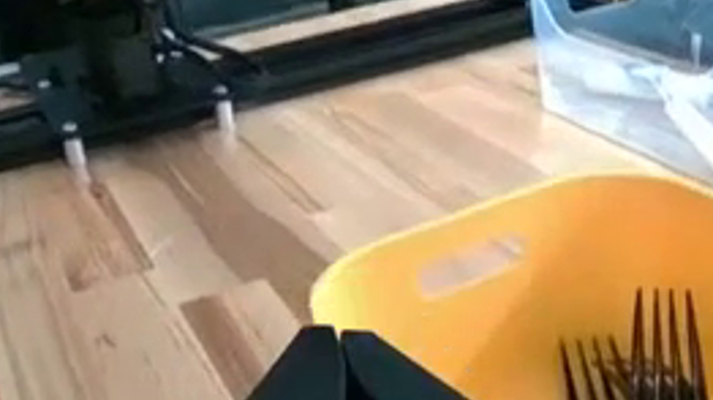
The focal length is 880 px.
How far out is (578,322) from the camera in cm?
33.6

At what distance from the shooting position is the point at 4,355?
38.7cm

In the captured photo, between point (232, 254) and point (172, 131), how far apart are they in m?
0.19

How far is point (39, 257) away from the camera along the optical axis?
467mm

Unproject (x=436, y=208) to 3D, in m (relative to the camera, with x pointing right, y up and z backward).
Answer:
(0.042, -0.005, -0.484)

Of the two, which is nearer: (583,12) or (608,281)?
(608,281)

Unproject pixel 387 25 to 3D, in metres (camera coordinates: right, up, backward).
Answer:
(0.024, 0.143, -0.733)

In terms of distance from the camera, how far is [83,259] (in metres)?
0.46

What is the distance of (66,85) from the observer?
0.64m

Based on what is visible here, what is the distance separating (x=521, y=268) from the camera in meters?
0.32

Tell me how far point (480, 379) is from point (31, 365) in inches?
7.69

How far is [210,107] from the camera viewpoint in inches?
24.33

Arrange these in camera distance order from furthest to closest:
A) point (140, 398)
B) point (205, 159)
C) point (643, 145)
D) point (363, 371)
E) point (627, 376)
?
point (205, 159) → point (643, 145) → point (140, 398) → point (627, 376) → point (363, 371)

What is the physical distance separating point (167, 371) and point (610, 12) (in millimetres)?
410

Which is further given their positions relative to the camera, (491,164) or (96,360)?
(491,164)

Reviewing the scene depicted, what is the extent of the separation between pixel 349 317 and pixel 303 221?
19.7 centimetres

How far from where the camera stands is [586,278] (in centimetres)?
33.3

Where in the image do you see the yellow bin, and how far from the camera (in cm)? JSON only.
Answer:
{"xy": [466, 295], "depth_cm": 31.5}
